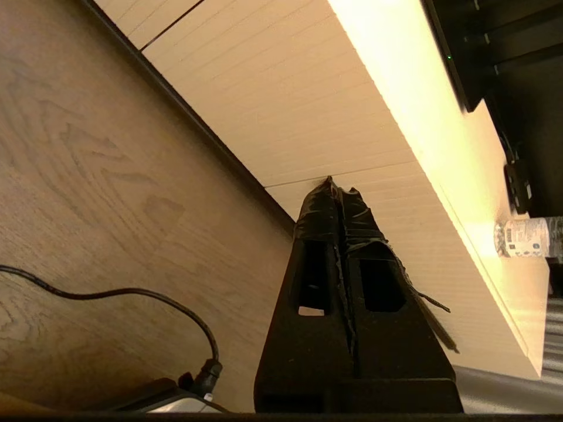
Measured from the camera, the point at (56, 38) is 55.3 cm away.
The distance separating the point at (206, 255) and the point at (459, 85) is roughly 51.0 cm.
In this image, the depth of the point at (234, 251) is roughly 75.8 cm.
The range from the camera to the point at (206, 255) is 71.0 cm.
